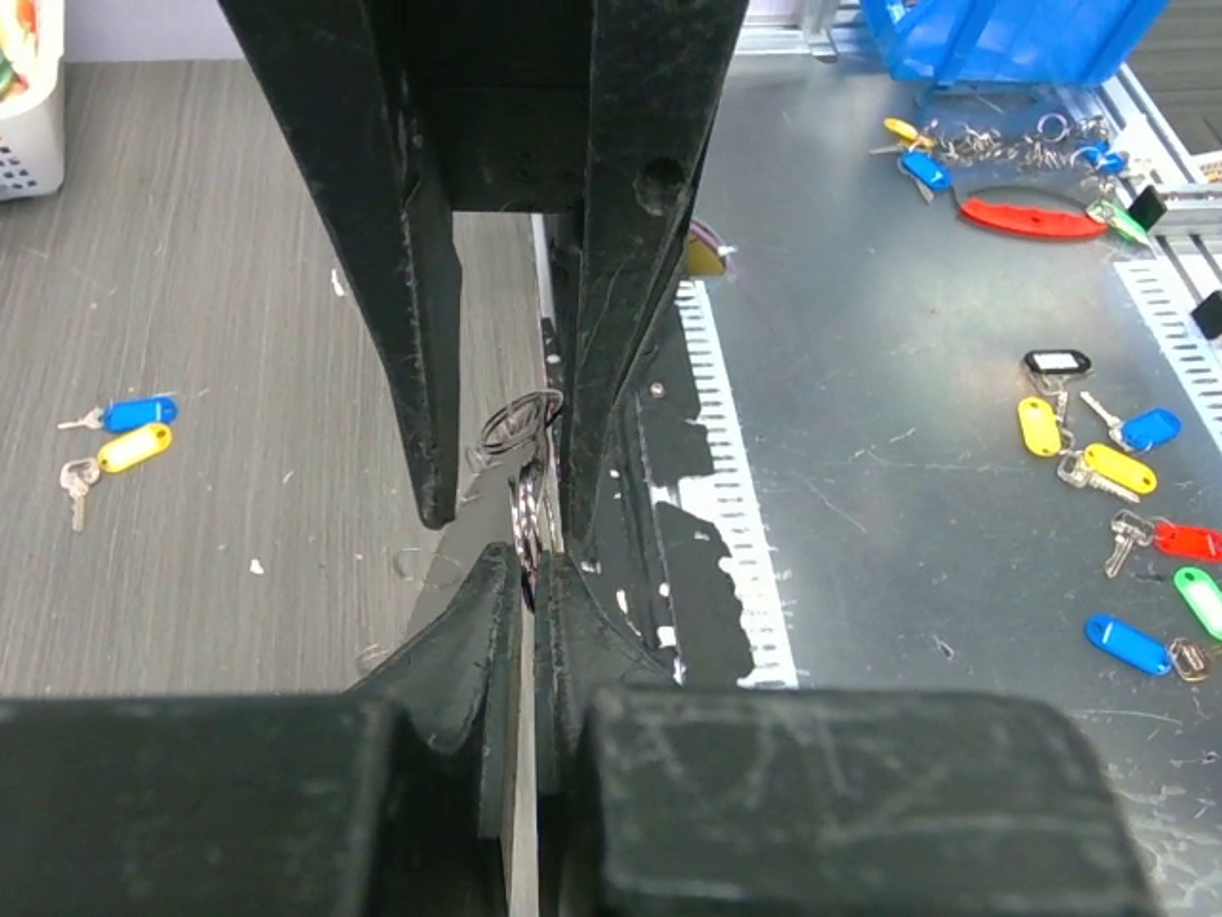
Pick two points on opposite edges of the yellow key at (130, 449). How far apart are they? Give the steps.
Real span ≈ 4.9 cm
Edge pixels: (99, 463), (171, 431)
Apparent span = sqrt((171 - 99)^2 + (463 - 431)^2) = 79 px
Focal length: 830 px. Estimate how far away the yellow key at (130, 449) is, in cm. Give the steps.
Depth = focal length * real span / apparent span = 830 * 4.9 / 79 = 51.5 cm
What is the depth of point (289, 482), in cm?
54.0
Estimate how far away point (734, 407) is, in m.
0.577
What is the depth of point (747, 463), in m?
0.554
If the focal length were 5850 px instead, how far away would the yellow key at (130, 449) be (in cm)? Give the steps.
Depth = focal length * real span / apparent span = 5850 * 4.9 / 79 = 362.8 cm
